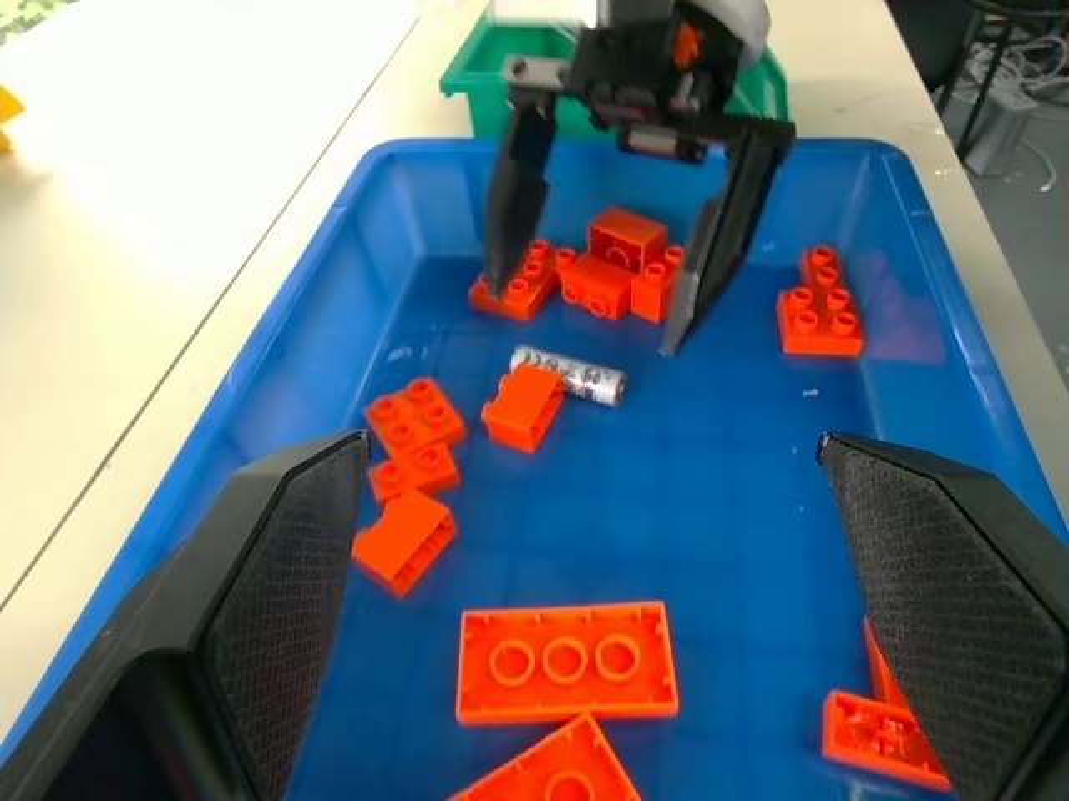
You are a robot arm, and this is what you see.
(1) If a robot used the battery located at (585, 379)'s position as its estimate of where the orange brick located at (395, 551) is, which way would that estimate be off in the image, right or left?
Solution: right
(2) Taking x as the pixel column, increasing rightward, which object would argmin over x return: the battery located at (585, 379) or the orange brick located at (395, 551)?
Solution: the orange brick
